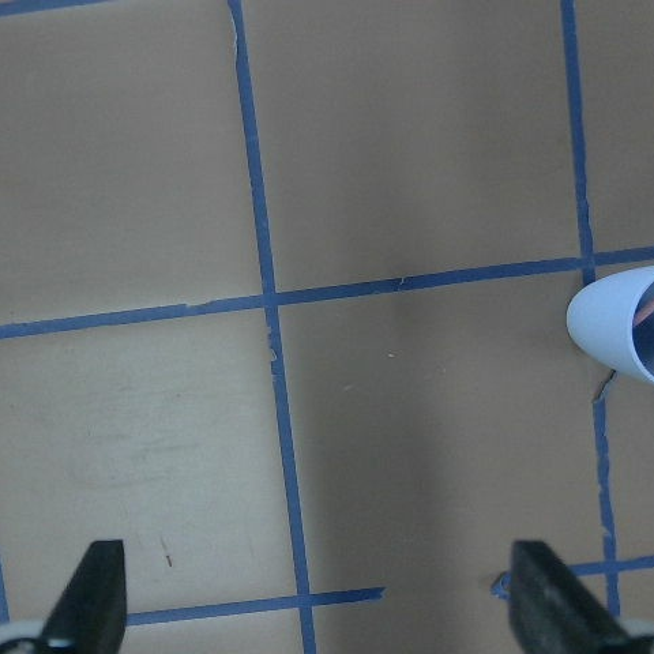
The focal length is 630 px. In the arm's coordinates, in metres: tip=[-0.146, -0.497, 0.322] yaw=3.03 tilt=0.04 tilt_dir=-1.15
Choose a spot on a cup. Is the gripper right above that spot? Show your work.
Cup: at (642, 329)
Spot straight below the gripper: (290, 375)
Offset right in the picture: about 0.264 m
Offset up in the picture: about 0.035 m
Picture right, in the arm's axes = (cos(yaw), sin(yaw)) = (cos(3.03), sin(3.03)) = (-0.994, 0.111)
Picture up, in the arm's axes = (-sin(yaw), cos(yaw)) = (-0.111, -0.994)
Move = offset right * picture right + offset up * picture up = 0.264 * (-0.994, 0.111) + 0.035 * (-0.111, -0.994) = (-0.266, -0.005) m
New position = tip + move = (-0.146, -0.497) + (-0.266, -0.005) = (-0.412, -0.502) m
Length of the move = sqrt((-0.266)^2 + (-0.005)^2) = 0.266 m
Lined up (within 0.02 m)? 0.266 >= 0.02, so no
